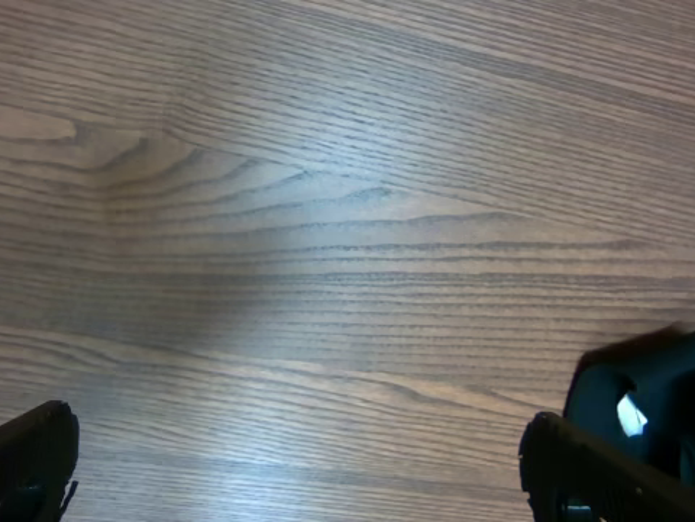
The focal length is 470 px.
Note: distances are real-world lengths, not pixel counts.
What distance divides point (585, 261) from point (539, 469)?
0.912 ft

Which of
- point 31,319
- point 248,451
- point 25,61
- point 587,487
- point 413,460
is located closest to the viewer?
point 587,487

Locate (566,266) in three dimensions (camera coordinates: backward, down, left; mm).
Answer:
(-334, 3, -148)

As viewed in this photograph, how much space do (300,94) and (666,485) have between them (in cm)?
25.4

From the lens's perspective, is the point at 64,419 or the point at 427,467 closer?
the point at 64,419

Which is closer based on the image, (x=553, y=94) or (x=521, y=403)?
(x=553, y=94)

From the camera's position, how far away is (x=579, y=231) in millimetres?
332

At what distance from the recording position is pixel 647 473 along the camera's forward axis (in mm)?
71

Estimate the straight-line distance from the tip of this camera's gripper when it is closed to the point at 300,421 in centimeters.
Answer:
22.7

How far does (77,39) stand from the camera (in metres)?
0.243

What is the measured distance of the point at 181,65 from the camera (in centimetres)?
25.7

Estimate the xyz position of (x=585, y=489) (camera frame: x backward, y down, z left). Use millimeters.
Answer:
(-79, 37, -38)

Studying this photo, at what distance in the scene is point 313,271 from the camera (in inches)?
11.58

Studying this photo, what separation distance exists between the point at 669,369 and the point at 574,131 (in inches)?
6.74

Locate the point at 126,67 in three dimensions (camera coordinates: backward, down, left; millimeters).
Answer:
(-251, -108, 123)

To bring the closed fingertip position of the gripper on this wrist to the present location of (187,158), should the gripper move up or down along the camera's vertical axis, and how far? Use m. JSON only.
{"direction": "up", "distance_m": 0.093}

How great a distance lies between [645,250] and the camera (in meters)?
0.347

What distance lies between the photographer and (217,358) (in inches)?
11.39

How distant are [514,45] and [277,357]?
0.245 m

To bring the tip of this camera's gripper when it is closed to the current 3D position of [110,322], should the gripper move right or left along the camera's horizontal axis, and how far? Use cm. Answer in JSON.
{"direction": "left", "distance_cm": 13.3}

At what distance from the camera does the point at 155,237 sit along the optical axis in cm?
26.9

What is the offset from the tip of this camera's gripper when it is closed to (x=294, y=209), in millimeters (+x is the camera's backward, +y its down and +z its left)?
(-191, -65, 23)

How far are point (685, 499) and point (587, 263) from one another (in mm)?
300

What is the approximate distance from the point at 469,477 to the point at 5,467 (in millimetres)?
334

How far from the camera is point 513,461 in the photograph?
351 mm

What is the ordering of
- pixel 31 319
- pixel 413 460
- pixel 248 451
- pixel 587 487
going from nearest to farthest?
pixel 587 487 → pixel 31 319 → pixel 248 451 → pixel 413 460

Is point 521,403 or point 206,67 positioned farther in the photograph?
point 521,403
